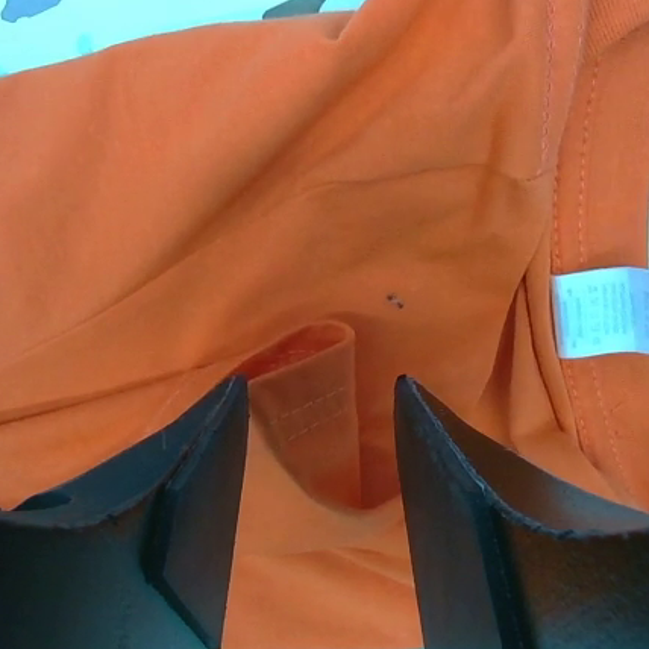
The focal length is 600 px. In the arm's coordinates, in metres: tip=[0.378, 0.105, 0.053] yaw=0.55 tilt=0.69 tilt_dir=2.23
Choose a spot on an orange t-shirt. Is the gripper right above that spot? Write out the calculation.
Orange t-shirt: pixel (328, 205)
Spot straight below the gripper: (326, 370)
Error right in the picture ≈ 0.001 m
Error up in the picture ≈ 0.045 m
Picture right, in the arm's axes = (cos(yaw), sin(yaw)) = (cos(0.55), sin(0.55)) = (0.853, 0.523)
Picture up, in the arm's axes = (-sin(yaw), cos(yaw)) = (-0.523, 0.853)
Move = error right * picture right + error up * picture up = 0.001 * (0.853, 0.523) + 0.045 * (-0.523, 0.853) = (-0.023, 0.039) m
New position = tip + move = (0.378, 0.105) + (-0.023, 0.039) = (0.355, 0.144) m
Length of the move = sqrt((-0.023)^2 + 0.039^2) = 0.045 m
Lined up (within 0.02 m)? 0.045 >= 0.02, so no
